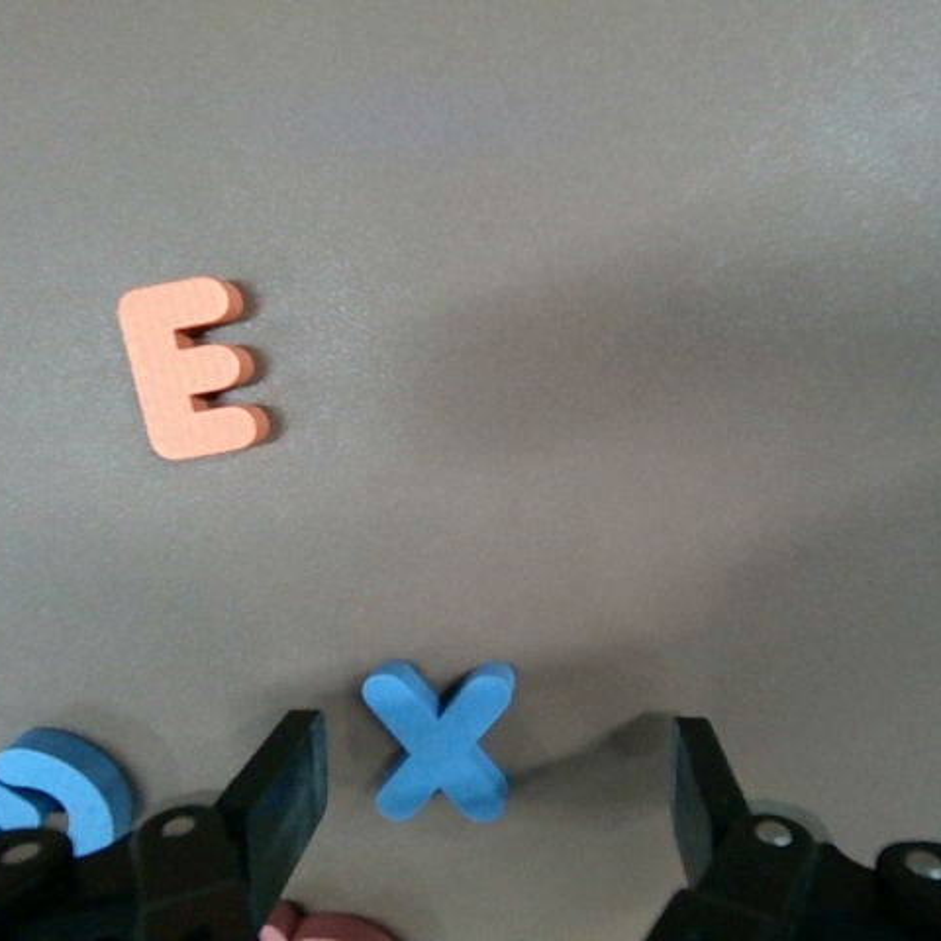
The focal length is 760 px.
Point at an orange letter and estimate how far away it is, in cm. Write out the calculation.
Location: (175, 371)
Opposite edges: (174, 282), (212, 452)
Apparent size = sqrt((212 - 174)**2 + (452 - 282)**2) = 174 px
True size ~ 3.1 cm
Depth = focal length * true size / apparent size = 760 * 3.1 / 174 = 13.5 cm
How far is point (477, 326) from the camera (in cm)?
14.4
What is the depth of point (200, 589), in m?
0.152
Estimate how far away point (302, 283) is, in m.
0.142
